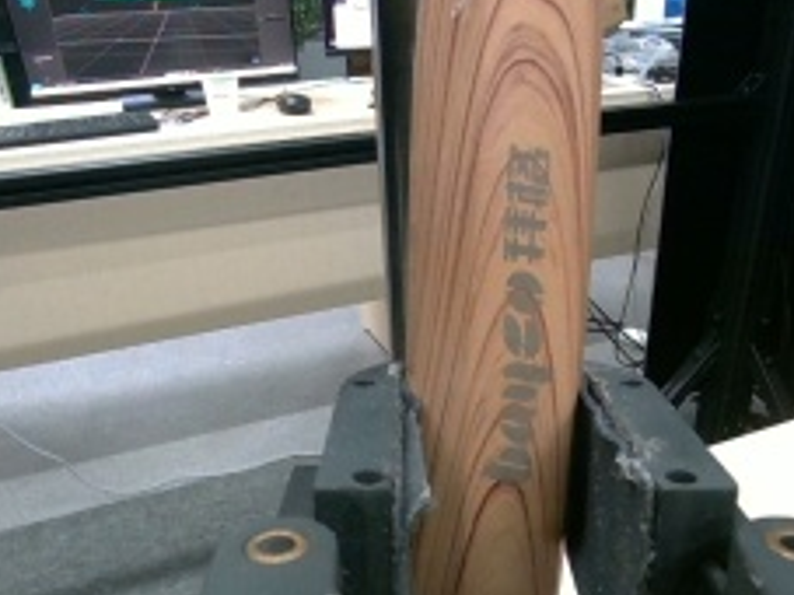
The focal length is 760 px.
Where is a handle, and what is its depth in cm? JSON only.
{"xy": [494, 302], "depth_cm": 9.5}
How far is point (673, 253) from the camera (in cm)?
149.6
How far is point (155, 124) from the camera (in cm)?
141.0
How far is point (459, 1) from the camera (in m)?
0.090
